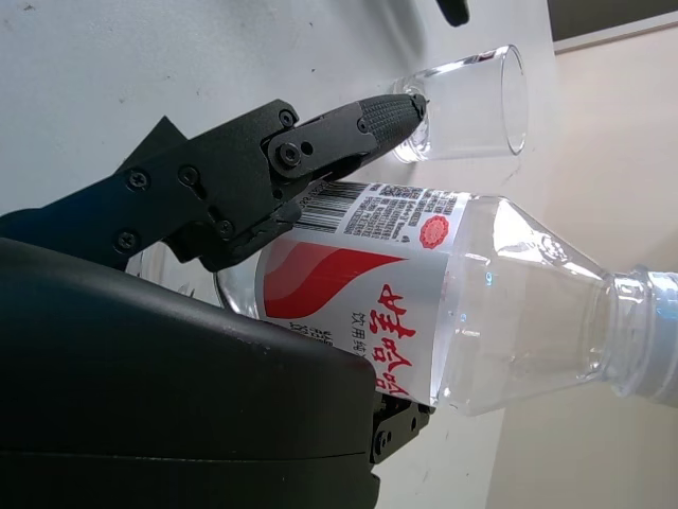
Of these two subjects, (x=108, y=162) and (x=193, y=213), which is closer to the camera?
(x=193, y=213)

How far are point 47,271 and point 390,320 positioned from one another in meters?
0.06

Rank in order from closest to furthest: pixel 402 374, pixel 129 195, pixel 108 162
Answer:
pixel 129 195 → pixel 402 374 → pixel 108 162

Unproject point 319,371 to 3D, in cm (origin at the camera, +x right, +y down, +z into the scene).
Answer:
(-0.5, 2.1, 7.4)

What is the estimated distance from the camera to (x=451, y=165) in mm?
413

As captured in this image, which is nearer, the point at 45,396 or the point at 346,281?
the point at 45,396

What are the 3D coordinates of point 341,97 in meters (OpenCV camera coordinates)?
(-0.004, -0.104, 0.272)

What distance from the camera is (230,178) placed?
0.268ft

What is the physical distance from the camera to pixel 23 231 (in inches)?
2.45

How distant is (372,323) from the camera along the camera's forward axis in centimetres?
9.5

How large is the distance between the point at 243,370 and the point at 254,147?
45 millimetres

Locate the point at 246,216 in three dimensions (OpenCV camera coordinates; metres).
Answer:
(-0.020, -0.008, 0.084)

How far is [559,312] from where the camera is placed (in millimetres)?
90

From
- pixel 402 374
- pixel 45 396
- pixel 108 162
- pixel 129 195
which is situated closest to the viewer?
pixel 45 396

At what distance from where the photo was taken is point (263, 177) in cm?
8.6

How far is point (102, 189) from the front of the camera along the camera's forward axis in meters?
0.07

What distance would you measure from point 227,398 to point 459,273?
0.177 feet

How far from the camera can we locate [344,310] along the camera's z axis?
0.318ft

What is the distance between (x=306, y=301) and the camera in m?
0.10

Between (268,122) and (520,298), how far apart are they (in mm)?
66

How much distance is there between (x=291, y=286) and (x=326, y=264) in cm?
1.1

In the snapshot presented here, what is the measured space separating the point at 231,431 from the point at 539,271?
70 mm
